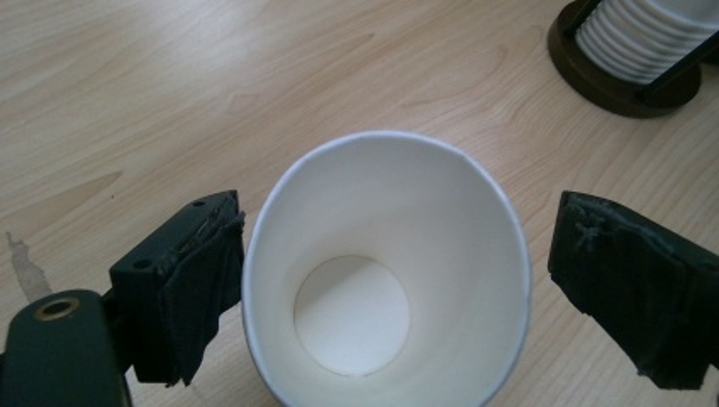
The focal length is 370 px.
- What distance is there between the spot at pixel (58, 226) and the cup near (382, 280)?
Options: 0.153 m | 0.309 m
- 0.153 m
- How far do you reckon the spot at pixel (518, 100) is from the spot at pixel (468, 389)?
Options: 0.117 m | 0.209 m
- 0.209 m
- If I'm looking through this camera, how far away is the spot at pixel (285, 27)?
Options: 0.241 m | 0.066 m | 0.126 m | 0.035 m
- 0.241 m
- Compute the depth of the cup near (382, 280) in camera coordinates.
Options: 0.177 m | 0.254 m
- 0.177 m
